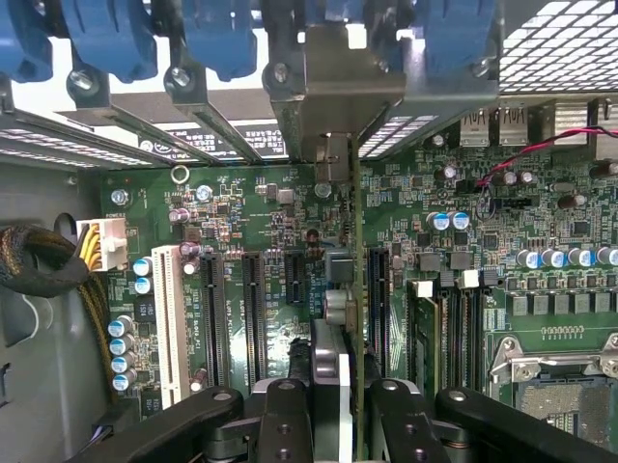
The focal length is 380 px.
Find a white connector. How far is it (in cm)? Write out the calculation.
Position in the image: (112, 229)
Edges: (101, 219), (104, 270)
Size in pixels = sqrt((104 - 101)^2 + (270 - 219)^2) = 51 px
True size ≈ 2.3 cm
Distance from the camera = focal length * true size / size in pixels = 380 * 2.3 / 51 = 17.1 cm
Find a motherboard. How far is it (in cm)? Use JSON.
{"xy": [492, 284], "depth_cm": 17.3}
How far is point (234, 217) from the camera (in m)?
0.187
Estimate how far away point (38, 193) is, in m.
0.153
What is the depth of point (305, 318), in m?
0.192
